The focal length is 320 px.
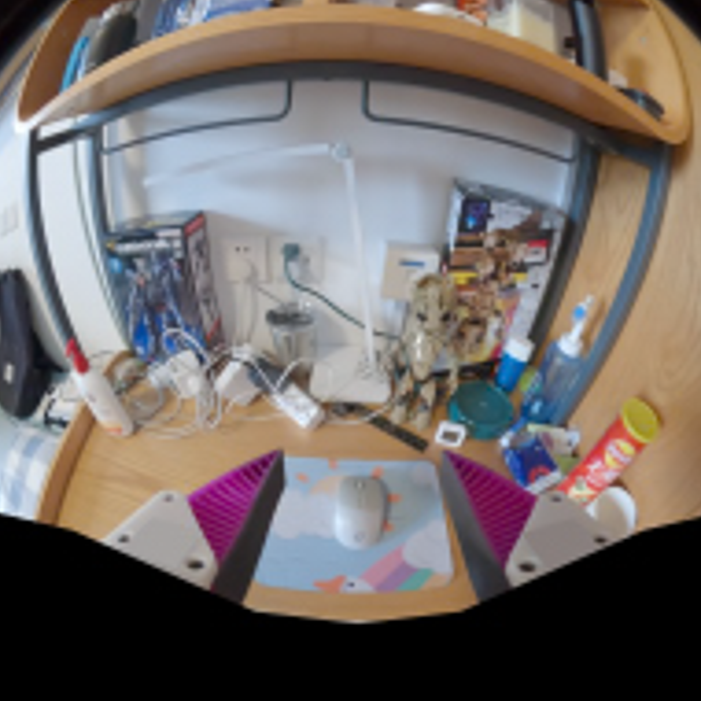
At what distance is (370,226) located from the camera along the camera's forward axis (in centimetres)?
50.2

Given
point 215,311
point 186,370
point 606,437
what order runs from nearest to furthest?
point 606,437 → point 186,370 → point 215,311

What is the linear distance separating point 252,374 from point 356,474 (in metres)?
0.22

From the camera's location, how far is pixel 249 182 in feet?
1.49

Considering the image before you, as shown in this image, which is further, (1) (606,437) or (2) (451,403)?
(2) (451,403)

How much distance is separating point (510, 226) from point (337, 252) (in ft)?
0.95

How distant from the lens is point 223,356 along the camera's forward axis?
2.044 feet

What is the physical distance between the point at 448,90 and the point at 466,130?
6.9 centimetres

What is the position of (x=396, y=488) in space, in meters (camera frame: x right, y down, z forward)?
(0.066, 0.204, 0.441)

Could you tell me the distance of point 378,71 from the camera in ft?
0.76

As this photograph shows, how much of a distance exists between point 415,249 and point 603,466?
43.5cm

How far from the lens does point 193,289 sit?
49.3 cm

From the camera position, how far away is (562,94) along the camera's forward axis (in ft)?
0.62

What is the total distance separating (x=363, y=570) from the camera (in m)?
0.34

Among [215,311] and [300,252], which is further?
[215,311]

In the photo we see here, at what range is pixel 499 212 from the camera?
405mm

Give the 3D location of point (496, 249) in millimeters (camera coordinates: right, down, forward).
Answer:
(224, -154, 444)

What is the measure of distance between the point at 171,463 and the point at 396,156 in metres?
0.60

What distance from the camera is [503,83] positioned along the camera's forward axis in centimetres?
21.6

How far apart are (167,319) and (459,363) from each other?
0.56m

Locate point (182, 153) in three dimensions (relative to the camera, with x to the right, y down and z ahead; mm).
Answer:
(-285, -323, 408)

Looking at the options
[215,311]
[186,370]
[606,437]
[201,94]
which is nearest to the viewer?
[606,437]
